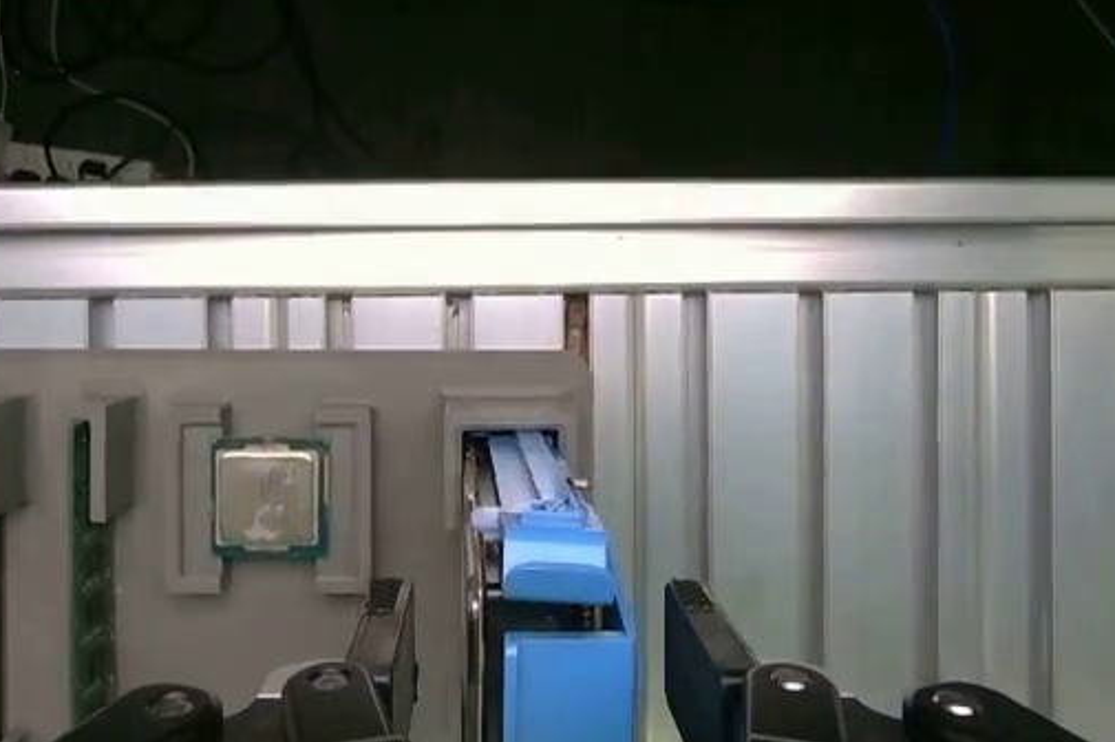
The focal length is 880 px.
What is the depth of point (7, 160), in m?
1.091
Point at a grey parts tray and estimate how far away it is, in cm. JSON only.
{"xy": [197, 617], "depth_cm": 28.2}
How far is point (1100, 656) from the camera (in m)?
0.300
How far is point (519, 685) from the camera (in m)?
0.132
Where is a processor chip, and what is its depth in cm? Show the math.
Location: (270, 484)
Edges: (269, 440), (269, 557)
Apparent size = 557 - 440 = 117 px
Actual size ≈ 3.7 cm
Distance = focal length * actual size / apparent size = 880 * 3.7 / 117 = 27.8 cm
